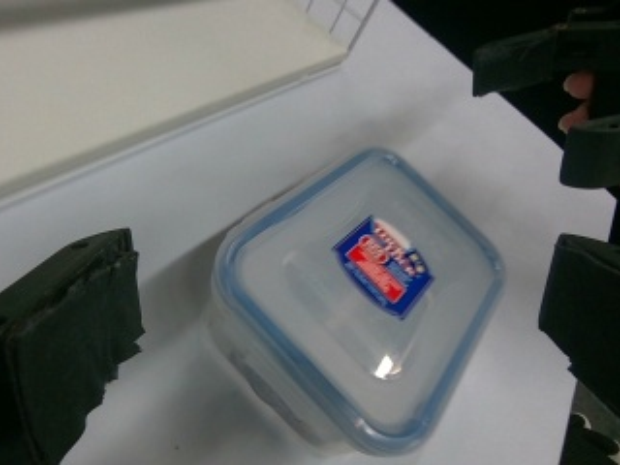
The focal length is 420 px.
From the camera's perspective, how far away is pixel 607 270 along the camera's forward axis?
0.07 m

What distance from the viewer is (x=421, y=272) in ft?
0.56

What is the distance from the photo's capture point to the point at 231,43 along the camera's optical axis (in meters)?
0.27

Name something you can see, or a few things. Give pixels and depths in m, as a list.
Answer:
- box (359,291): 0.152 m

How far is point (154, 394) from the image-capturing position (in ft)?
0.50

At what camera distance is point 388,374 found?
0.457ft

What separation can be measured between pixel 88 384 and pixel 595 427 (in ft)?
0.88

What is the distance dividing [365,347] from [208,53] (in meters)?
0.20

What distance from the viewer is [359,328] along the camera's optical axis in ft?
0.47

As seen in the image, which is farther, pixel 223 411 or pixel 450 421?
pixel 450 421

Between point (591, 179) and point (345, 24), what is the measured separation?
294mm

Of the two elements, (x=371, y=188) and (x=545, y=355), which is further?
(x=545, y=355)

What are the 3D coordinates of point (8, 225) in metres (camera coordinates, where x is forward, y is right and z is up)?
(0.161, -0.118, 0.003)

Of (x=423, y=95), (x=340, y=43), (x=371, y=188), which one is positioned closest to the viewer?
(x=371, y=188)

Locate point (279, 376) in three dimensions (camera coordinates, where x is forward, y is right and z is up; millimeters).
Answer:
(137, -10, -47)

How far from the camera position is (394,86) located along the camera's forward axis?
354mm

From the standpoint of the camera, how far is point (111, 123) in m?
0.19

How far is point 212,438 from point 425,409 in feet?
0.25
